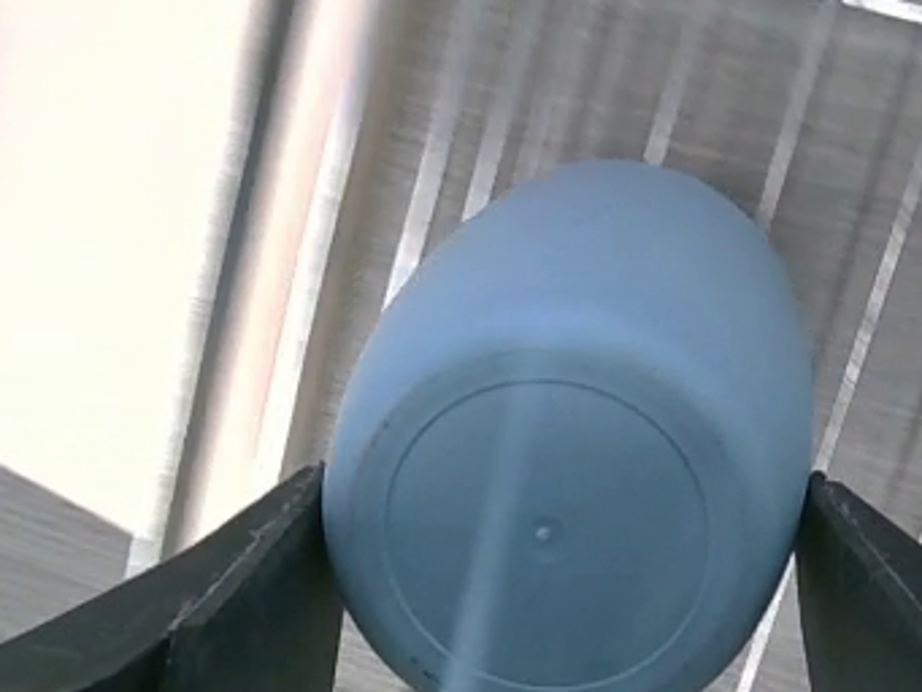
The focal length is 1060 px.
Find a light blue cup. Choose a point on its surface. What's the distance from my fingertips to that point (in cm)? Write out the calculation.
Where the fingertips would meet: at (578, 500), depth ≈ 14.9 cm
Light blue cup: at (574, 441), depth ≈ 11.5 cm
Ahead = object depth - fingertip depth = 11.5 - 14.9 = -3.4 cm
Right of the fingertips ≈ 0.0 cm
Down from the fingertips ≈ -1.0 cm
Straight-line distance = sqrt(ahead^2 + right^2 + down^2) = sqrt((-3.4)^2 + 0.0^2 + (-1.0)^2) = 3.5 cm
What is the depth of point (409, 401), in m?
0.116
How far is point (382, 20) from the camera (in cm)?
28.0
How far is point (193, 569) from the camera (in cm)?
10.1
